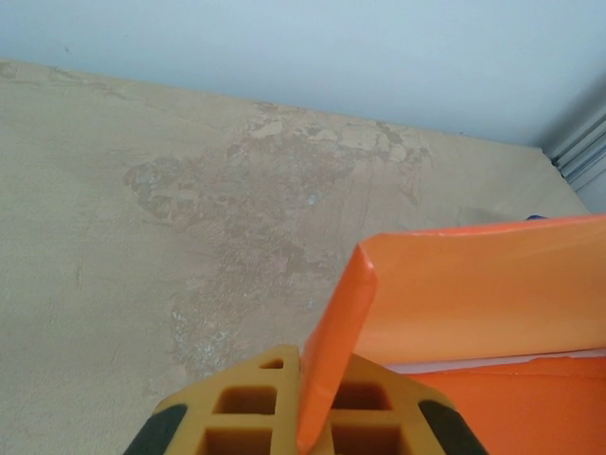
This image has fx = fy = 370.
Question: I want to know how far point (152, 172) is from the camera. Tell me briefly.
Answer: Close to 337 mm.

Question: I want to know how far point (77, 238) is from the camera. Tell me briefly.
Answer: Close to 276 mm.

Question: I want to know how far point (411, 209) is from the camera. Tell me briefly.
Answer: Close to 430 mm.

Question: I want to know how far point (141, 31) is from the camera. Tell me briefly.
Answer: Close to 413 mm.

